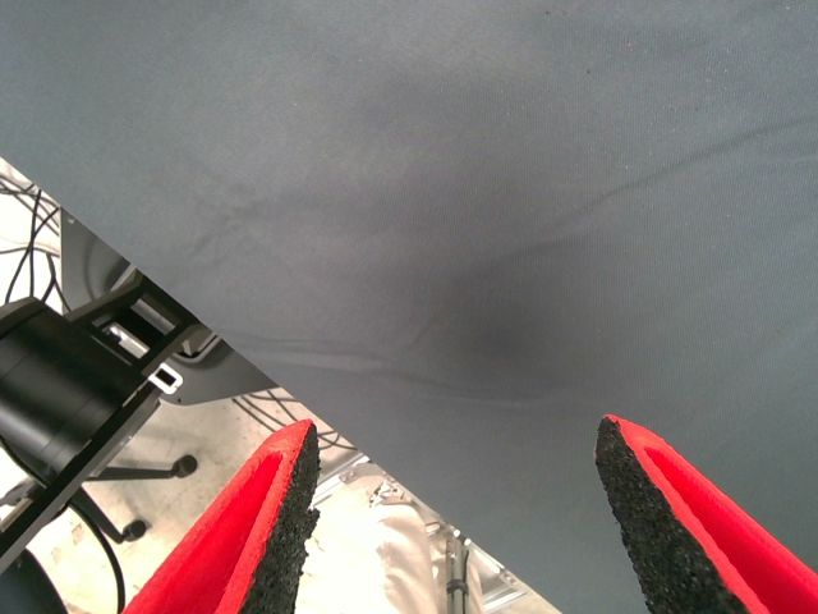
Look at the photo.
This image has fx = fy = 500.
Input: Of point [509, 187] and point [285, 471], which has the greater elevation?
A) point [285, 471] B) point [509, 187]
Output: A
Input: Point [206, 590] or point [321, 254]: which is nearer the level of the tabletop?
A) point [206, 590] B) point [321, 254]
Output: B
